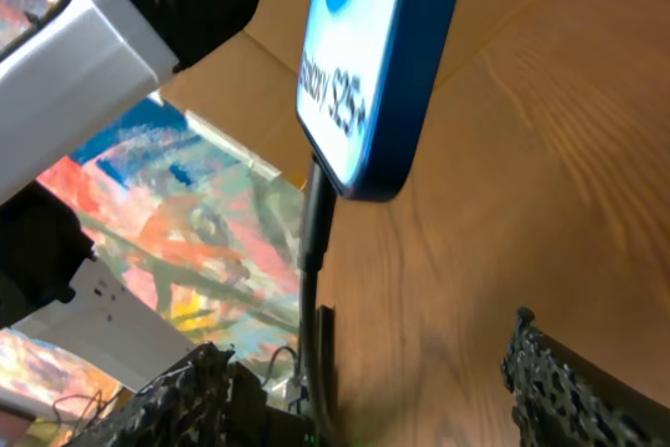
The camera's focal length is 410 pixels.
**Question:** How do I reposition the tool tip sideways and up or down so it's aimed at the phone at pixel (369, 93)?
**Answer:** Getting the TCP in line with the phone at pixel (369, 93) takes 0.003 m right and 0.064 m up.

